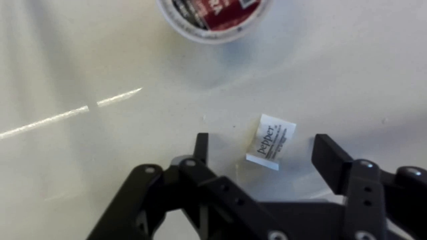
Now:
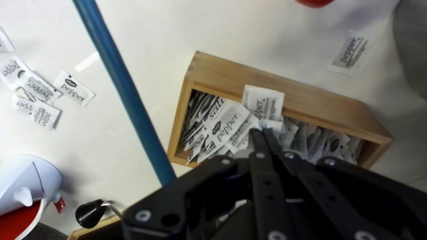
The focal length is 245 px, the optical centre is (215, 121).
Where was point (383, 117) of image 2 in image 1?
out of view
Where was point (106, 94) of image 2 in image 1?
out of view
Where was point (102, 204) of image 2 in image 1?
out of view
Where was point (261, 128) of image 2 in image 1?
moved
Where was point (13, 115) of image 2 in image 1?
out of view
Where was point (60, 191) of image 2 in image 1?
out of view
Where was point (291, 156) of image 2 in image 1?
on the gripper
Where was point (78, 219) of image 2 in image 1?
out of view
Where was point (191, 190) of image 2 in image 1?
on the gripper
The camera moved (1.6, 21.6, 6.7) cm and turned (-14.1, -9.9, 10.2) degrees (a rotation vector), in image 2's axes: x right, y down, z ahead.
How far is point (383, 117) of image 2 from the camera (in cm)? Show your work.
Match in image 1: out of view, so can't triangulate
Depth ≈ 26.3 cm
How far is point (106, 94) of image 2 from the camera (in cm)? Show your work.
Match in image 1: out of view, so can't triangulate
Depth ≈ 26.5 cm
